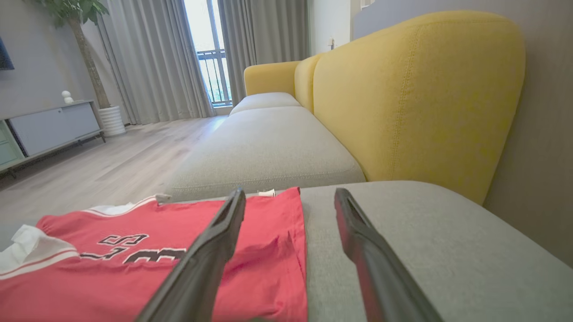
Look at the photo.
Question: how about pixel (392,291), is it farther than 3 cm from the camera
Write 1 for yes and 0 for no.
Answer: 1

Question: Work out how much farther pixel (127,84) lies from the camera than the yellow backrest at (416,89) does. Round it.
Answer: Roughly 277 cm.

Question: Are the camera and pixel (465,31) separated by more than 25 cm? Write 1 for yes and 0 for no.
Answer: 1

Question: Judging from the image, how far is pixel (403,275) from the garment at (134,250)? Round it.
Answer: Roughly 32 cm.

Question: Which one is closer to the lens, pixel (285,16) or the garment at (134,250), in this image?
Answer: The garment at (134,250).

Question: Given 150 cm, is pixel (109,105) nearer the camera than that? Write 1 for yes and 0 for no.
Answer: 0

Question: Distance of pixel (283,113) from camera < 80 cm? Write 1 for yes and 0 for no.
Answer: 0

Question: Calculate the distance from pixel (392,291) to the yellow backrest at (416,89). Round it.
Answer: Roughly 51 cm.

